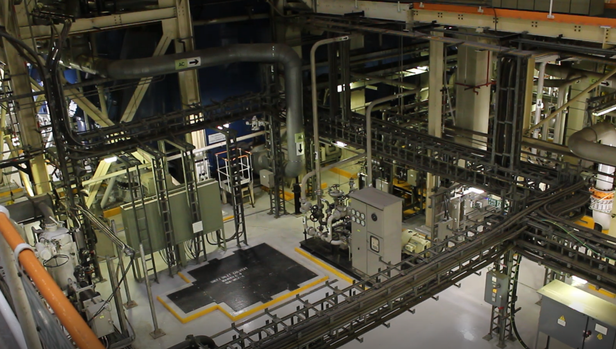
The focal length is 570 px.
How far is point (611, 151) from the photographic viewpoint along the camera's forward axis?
10648mm

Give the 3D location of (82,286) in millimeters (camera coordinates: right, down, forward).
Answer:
(-4187, 2080, 10672)

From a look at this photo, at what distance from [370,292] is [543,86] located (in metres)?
8.30

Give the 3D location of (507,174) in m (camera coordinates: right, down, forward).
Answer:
(4.10, 0.00, 11.79)

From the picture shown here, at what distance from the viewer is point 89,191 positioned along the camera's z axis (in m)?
15.7

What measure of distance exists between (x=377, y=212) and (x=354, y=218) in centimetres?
89

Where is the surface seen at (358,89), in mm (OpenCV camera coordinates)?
(1636, -2740, 18438)

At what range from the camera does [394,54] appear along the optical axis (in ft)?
61.7

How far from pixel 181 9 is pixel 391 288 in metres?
9.63

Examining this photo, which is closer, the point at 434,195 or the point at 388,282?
the point at 388,282

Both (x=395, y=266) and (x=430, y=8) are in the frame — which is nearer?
(x=395, y=266)

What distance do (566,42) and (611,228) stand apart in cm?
472

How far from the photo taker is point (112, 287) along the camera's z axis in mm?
10820

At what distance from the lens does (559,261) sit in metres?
9.51

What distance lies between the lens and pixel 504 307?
431 inches

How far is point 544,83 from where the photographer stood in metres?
14.7

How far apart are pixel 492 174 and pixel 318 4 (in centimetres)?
676

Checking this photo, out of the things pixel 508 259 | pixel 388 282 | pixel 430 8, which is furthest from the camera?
pixel 430 8

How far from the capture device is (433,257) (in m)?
9.55

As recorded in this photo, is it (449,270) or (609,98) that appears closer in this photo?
(449,270)

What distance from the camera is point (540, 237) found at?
963cm

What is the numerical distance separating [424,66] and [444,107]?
4.83m

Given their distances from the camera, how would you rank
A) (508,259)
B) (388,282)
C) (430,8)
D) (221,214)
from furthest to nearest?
(221,214) > (430,8) > (508,259) > (388,282)
